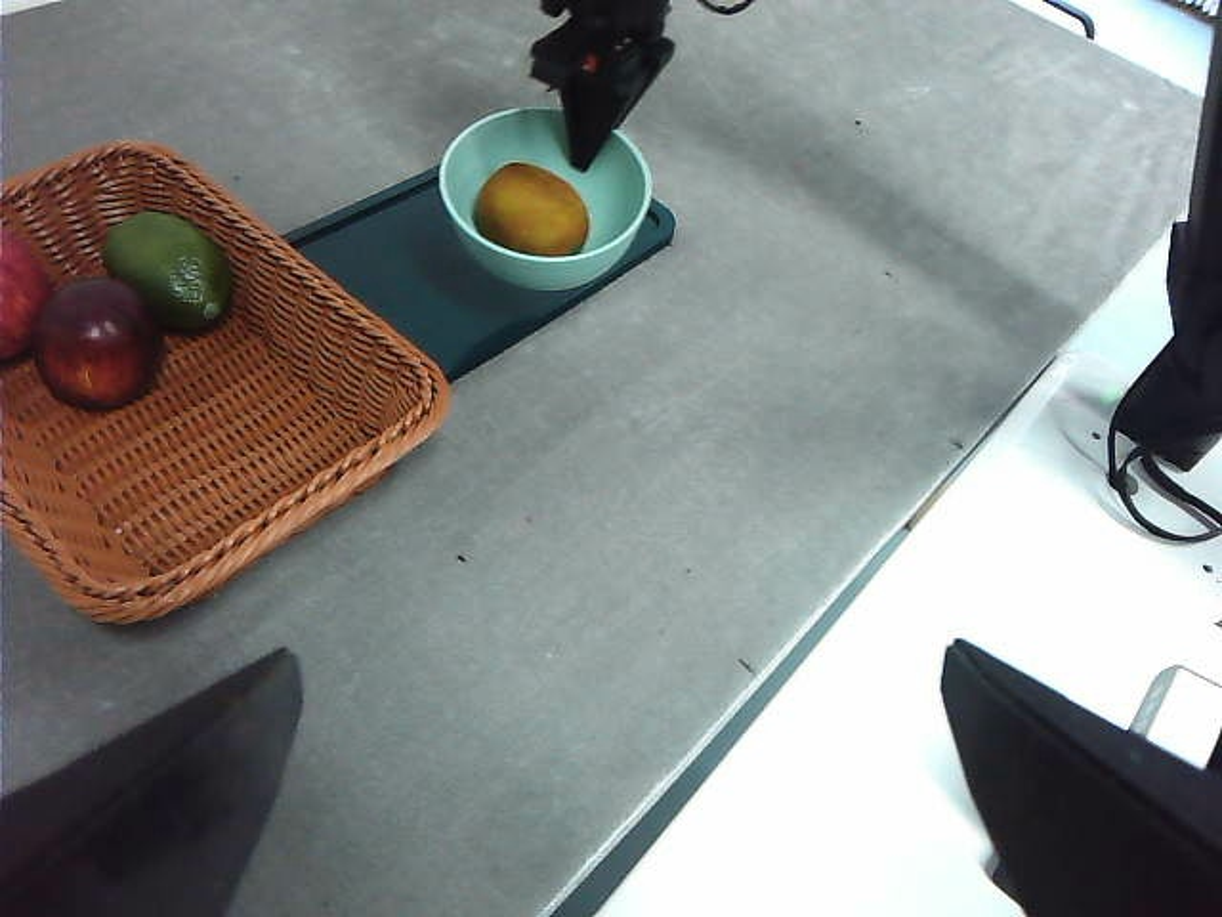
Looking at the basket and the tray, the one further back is the tray.
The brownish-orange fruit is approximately 73 millimetres in width.
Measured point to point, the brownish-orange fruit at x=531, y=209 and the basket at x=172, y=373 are 231 millimetres apart.
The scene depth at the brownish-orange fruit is 548 millimetres.
